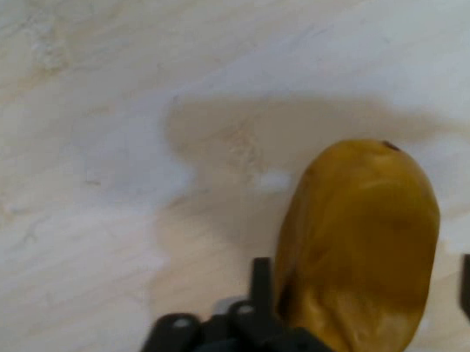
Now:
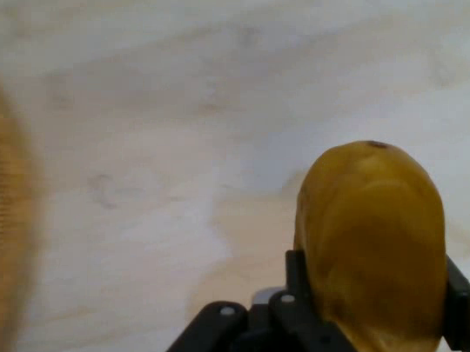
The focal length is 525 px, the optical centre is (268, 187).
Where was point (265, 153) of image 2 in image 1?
[139, 127]
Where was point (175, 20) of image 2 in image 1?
out of view
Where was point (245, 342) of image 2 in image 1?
moved
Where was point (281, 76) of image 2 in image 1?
[139, 10]
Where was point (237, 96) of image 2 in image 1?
[80, 50]
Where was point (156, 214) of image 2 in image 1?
[2, 235]
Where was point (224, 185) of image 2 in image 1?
[91, 180]
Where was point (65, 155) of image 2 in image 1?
out of view
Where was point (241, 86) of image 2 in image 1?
[83, 33]
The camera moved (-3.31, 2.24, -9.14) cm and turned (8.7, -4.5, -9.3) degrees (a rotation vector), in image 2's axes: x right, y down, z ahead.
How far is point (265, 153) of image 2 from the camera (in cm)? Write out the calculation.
Same point in image 1: (139, 127)
Lens distortion: small
Corrected for the turn = (139, 127) rotated by (-8.7, 4.5, 9.3) degrees = (187, 191)
Parallax in x = 187 − 265 = -78 px
Pixels from centre = 187 − 268 = -81 px
Depth = (focal length × move right − pixels from centre × move ahead) ÷ parallax = (525 × (-3.31) − (-81) × (-9.14)) ÷ (-78) = (-1737.75 − 740.34) ÷ (-78) = -2478.09 ÷ (-78) = 31.8 cm
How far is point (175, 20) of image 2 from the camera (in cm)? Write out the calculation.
Same point in image 1: out of view, so can't triangulate
Depth ≈ 32.4 cm
